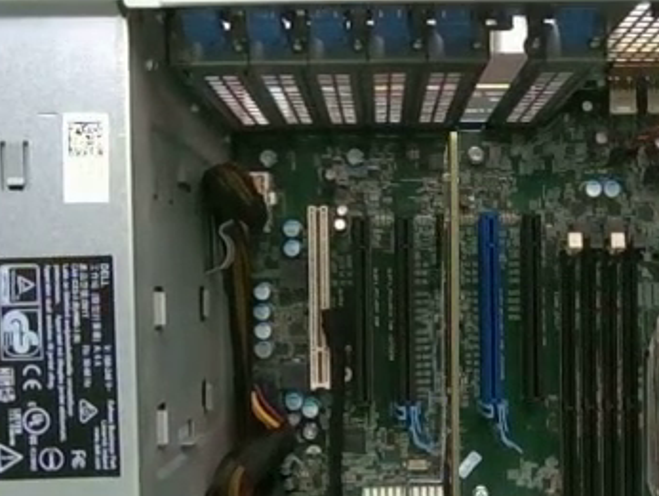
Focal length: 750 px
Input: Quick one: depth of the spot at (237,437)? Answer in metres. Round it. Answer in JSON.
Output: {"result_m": 0.36}
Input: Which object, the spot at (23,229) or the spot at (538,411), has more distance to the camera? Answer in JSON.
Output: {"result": "spot at (538,411)"}
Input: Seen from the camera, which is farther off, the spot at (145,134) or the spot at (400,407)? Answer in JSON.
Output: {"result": "spot at (400,407)"}
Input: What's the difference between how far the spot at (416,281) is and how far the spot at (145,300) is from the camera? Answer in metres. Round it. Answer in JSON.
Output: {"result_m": 0.13}
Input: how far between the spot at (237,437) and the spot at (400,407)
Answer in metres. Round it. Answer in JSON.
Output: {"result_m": 0.08}
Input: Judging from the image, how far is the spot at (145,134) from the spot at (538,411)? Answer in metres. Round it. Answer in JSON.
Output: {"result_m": 0.23}
